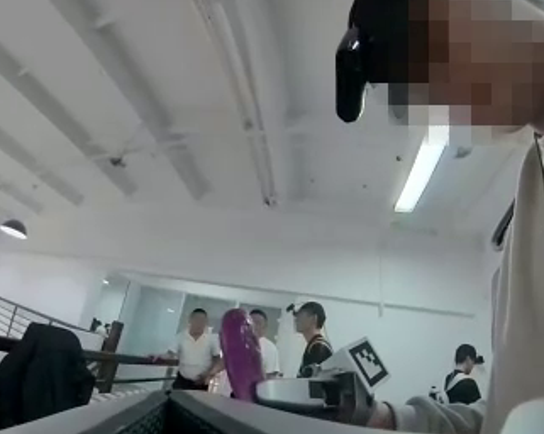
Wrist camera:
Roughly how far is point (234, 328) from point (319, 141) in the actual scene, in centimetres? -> 294.6 centimetres
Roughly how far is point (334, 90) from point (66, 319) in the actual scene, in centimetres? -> 548.0 centimetres
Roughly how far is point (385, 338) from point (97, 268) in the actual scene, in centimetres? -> 491.8 centimetres
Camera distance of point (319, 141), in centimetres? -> 300.6 centimetres
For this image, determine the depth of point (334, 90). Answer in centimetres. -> 248.3 centimetres
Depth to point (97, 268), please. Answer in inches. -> 161.3 inches
